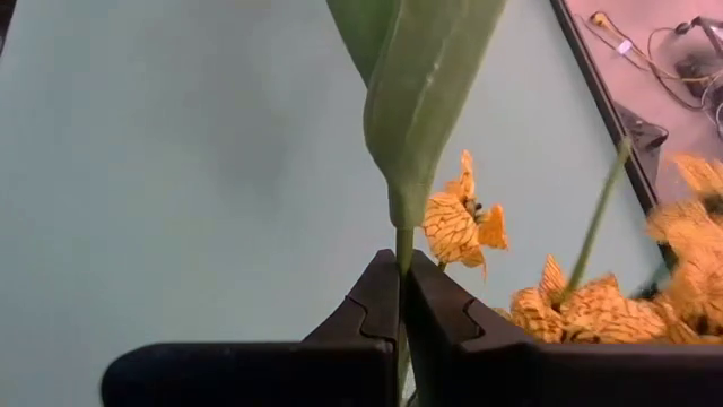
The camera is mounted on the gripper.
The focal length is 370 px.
Camera-to-long leaf seen at [420, 92] range?
Answer:
3.2 inches.
Find the difference in distance from the camera, pixel [8, 101] versus pixel [404, 309].
Answer:
About 8.7 inches.
Tell me how far it is between pixel [583, 63] and pixel [511, 240].
Answer:
~14.1 inches
Tell me how far into the scene the thin green stem seen at [402, 251] sits, measured from the camera.
Answer:
Close to 3.7 inches.
From where this photo was taken, how far away is pixel [583, 63]?
Answer:
The camera is 22.8 inches from pixel [583, 63].
Depth of pixel [162, 273] from the viewer?
Answer:
11.6 inches, roughly.
